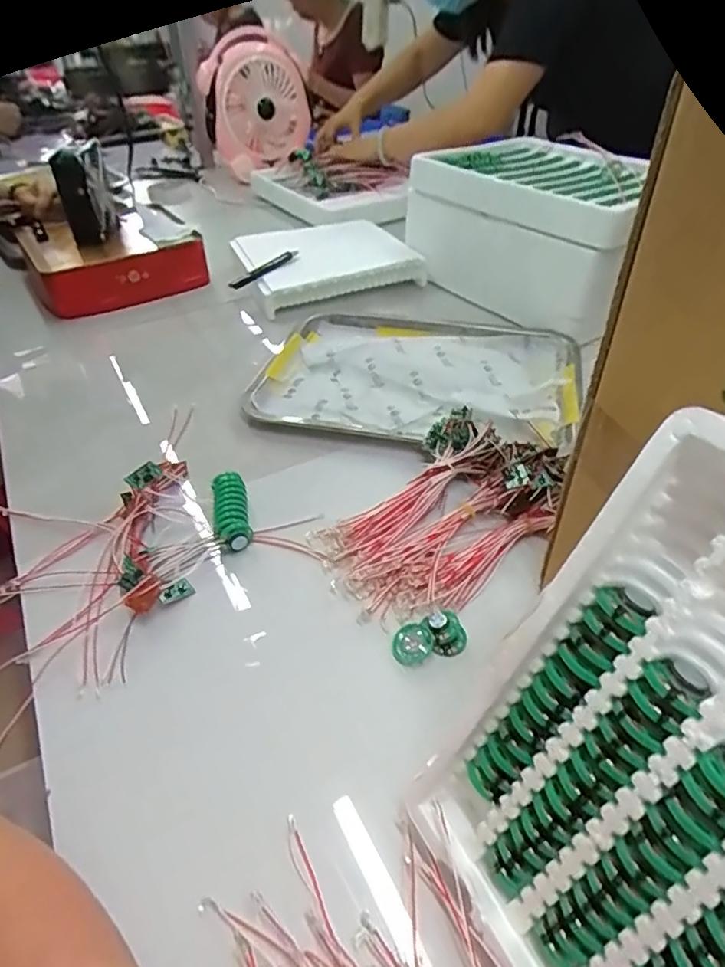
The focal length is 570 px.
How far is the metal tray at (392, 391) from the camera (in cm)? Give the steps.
Endpoints: (251, 382), (580, 412)
True size ≈ 37.8 cm
Apparent size = √((580 − 251)² + (412 − 382)²) = 330 px
Distance from the camera = focal length × true size / apparent size = 570 × 37.8 / 330 = 65.3 cm
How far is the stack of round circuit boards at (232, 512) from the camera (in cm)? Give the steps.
Endpoints: (224, 472), (236, 552)
True size ≈ 7.0 cm
Apparent size = √((236 − 224)² + (552 − 472)²) = 81 px
Distance from the camera = focal length × true size / apparent size = 570 × 7.0 / 81 = 49.3 cm
